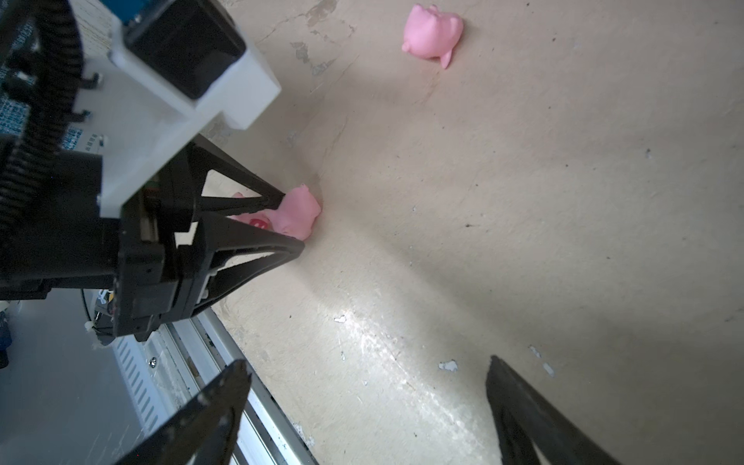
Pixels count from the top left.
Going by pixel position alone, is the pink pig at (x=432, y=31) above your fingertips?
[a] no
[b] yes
[b]
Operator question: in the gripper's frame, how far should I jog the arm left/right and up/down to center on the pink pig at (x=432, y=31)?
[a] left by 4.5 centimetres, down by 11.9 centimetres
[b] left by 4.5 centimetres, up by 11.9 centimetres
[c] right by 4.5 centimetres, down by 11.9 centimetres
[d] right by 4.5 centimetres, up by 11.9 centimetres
[d]
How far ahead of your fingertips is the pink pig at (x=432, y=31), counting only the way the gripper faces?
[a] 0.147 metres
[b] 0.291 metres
[a]
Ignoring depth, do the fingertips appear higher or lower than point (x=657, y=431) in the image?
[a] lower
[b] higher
[b]
